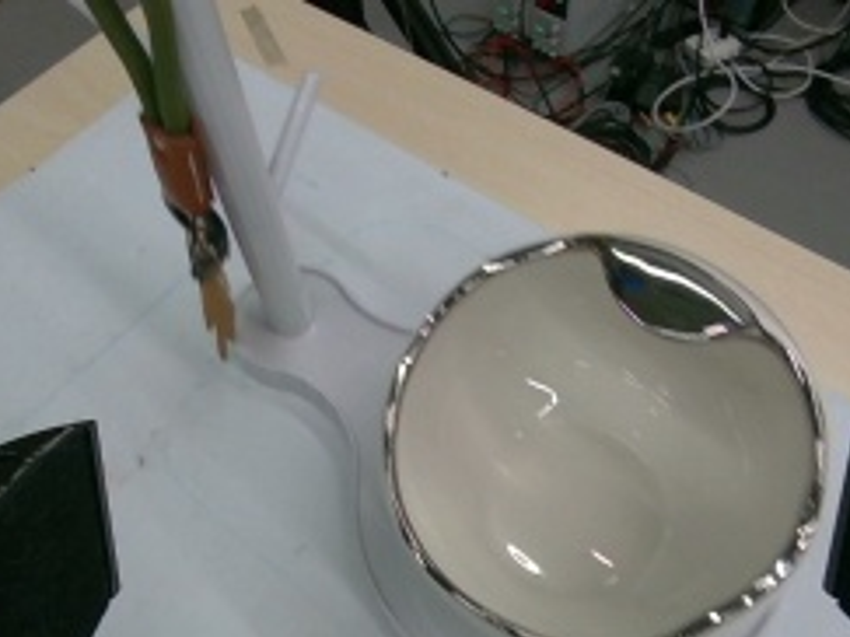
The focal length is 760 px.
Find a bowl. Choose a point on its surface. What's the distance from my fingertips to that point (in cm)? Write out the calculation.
Where the fingertips would meet: at (448, 463), depth: about 11.2 cm
Bowl: at (606, 442), depth: about 29.7 cm
Ahead = object depth - fingertip depth = 29.7 - 11.2 = 18.5 cm
Right of the fingertips: about 7.6 cm
Down from the fingertips: about 0.3 cm
Distance = sqrt(ahead^2 + right^2 + down^2) = sqrt(18.5^2 + 7.6^2 + 0.3^2) = 20.0 cm
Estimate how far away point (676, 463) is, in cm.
27.7
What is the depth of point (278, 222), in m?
0.29
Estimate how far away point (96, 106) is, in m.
0.48
